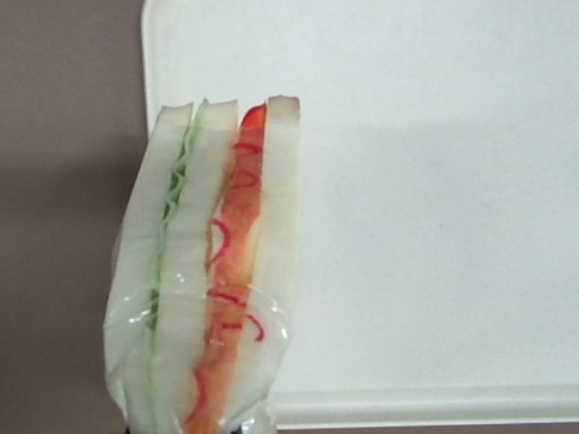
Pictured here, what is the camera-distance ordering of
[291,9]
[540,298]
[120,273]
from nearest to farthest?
[120,273]
[291,9]
[540,298]

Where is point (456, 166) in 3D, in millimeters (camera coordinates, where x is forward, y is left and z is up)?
(316, -92, 28)

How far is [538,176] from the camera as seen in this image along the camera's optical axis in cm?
32.2

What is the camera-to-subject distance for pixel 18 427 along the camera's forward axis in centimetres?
32.7

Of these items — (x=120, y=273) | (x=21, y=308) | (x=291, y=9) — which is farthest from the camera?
(x=21, y=308)

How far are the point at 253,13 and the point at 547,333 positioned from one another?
0.254 m

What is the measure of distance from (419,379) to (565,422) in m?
0.097

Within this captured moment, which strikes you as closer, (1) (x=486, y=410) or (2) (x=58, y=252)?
(2) (x=58, y=252)

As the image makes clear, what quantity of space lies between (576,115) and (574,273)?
91 mm

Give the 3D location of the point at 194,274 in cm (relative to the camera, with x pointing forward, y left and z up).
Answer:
(13.7, 2.4, -1.5)

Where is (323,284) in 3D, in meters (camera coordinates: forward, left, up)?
(0.323, -0.020, -0.040)

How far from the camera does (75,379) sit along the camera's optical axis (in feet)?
1.061

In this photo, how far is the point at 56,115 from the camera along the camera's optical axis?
29.1cm

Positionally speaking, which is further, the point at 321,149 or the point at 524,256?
the point at 524,256

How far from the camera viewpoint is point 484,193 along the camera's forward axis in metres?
0.321

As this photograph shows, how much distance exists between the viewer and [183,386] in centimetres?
12.2

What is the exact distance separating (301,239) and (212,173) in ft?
0.531

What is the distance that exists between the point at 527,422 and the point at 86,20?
35.4 centimetres

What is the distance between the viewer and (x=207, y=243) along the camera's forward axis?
0.143 metres

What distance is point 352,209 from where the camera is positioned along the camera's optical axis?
1.036ft

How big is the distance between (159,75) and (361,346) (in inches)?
7.73

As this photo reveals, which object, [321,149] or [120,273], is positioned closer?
[120,273]

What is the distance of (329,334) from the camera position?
0.330 meters
